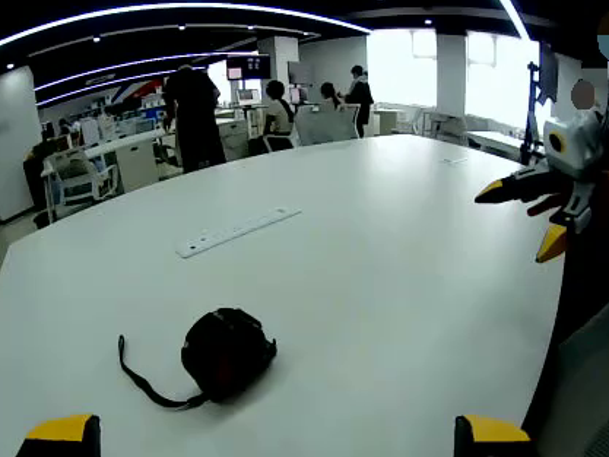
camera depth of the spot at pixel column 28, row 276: 49 centimetres.
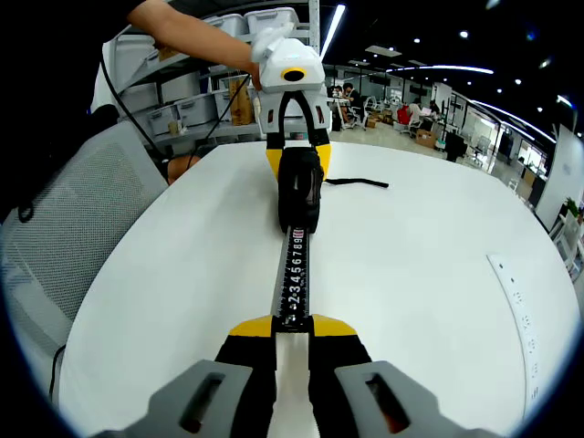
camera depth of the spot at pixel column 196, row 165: 41 centimetres.
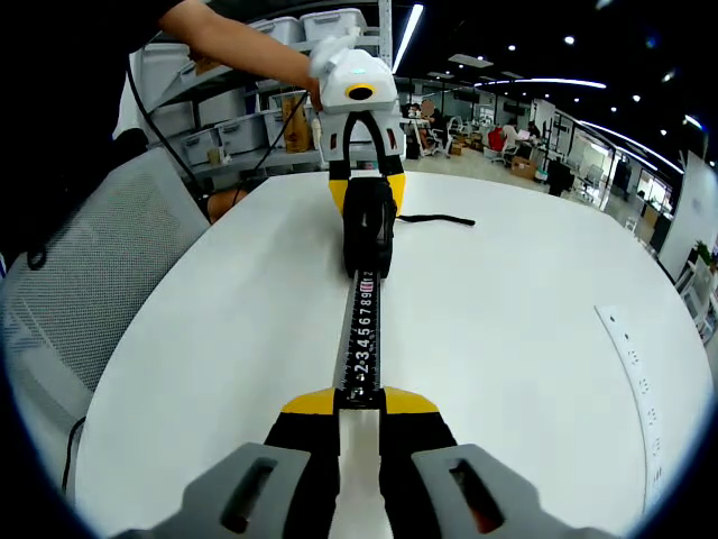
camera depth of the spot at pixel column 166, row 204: 27 centimetres.
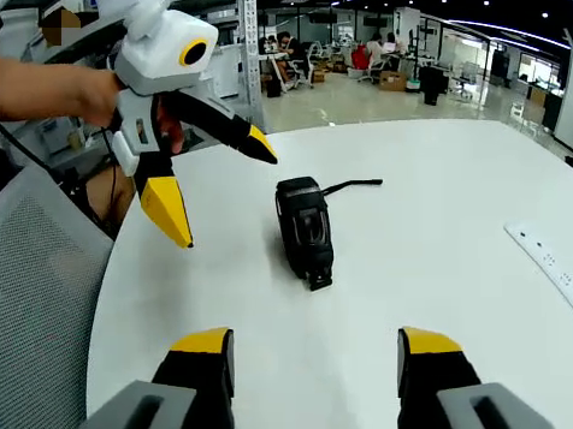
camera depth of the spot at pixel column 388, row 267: 26 centimetres.
